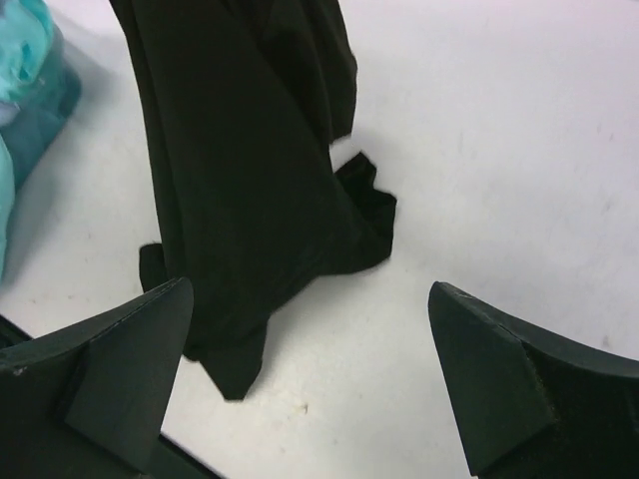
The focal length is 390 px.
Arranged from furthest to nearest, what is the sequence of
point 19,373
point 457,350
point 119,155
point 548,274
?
point 119,155 > point 548,274 > point 457,350 > point 19,373

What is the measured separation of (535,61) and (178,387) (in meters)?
0.558

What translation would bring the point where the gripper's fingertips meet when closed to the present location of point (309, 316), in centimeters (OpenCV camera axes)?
(-0.6, 6.9, 28.8)

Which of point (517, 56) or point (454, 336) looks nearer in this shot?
point (454, 336)

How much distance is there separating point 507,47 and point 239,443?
547 mm

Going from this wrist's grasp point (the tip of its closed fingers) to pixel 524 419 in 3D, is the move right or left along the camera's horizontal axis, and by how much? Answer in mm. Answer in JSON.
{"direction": "right", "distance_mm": 47}

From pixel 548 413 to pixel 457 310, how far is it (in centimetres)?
4.7

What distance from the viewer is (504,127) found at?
0.444 metres

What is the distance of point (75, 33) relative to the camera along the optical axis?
22.16 inches

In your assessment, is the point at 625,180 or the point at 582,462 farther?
the point at 625,180

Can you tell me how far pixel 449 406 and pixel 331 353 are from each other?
131mm

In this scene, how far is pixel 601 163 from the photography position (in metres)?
0.420

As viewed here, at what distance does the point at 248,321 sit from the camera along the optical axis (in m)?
0.374

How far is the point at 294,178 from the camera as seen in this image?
0.285 metres

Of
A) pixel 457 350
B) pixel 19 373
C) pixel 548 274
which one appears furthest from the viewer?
pixel 548 274

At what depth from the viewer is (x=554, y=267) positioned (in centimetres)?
40.7

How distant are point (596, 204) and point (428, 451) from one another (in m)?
0.313

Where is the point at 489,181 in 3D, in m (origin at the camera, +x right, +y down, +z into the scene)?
(0.192, -0.063, 0.435)

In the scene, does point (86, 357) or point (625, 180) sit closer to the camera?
point (86, 357)

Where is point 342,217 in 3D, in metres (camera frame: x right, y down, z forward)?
(0.021, -0.017, 0.325)

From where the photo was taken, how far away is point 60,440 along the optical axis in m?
0.072

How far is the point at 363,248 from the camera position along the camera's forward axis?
0.417m

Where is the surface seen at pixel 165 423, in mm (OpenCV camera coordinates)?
(-171, 209, 438)

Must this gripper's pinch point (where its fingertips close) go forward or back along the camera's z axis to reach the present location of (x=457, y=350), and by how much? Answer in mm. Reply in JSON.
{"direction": "back", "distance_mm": 30}

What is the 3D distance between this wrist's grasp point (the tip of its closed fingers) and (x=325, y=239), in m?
0.183

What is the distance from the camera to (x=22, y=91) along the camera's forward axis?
1.461 feet

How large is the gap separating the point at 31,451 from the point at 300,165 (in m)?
0.234
